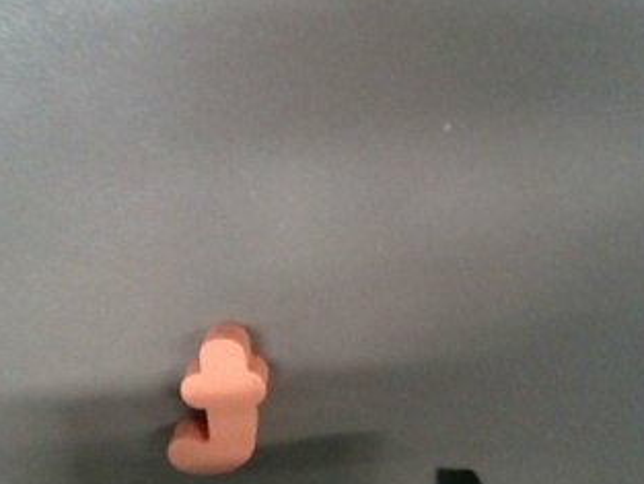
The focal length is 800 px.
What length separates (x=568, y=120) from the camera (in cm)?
15.1

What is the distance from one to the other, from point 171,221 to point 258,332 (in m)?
0.029

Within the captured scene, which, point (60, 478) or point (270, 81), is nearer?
point (270, 81)

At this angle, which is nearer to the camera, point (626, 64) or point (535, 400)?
point (626, 64)

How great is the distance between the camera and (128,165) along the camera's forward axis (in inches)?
6.01

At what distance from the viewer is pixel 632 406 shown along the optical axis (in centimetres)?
16.9

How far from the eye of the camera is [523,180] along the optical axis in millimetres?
154

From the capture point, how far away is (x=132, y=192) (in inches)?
6.07

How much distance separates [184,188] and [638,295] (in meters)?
0.092

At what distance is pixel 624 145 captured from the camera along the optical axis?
0.153 metres

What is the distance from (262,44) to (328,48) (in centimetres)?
1.2

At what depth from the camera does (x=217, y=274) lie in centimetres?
16.0

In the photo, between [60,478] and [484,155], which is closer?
[484,155]

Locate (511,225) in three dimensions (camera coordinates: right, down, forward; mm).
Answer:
(36, -3, 157)

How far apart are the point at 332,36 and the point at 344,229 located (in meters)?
0.037

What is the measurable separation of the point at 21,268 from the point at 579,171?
0.112 meters

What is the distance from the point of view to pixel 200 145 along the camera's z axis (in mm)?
152

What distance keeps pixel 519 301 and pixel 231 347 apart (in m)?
0.058

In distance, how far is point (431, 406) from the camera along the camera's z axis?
169 millimetres

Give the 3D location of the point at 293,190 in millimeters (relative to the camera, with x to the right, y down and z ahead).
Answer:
(-6, -10, 155)

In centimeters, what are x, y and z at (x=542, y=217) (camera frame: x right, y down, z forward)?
(4.2, -0.5, 15.7)
